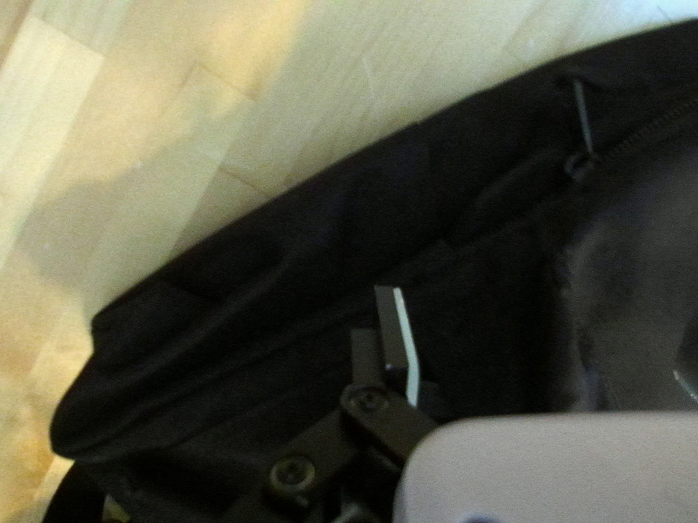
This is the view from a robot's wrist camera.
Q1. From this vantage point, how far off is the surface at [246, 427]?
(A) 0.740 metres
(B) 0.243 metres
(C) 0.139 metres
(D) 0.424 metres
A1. (B) 0.243 metres

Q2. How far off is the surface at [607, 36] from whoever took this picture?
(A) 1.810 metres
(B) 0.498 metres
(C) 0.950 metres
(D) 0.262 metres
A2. (D) 0.262 metres

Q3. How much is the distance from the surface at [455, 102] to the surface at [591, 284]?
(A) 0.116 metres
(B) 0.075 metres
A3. (A) 0.116 metres

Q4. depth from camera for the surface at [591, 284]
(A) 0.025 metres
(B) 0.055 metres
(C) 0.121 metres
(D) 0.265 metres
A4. (D) 0.265 metres

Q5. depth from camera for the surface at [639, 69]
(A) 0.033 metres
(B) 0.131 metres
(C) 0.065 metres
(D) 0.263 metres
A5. (D) 0.263 metres

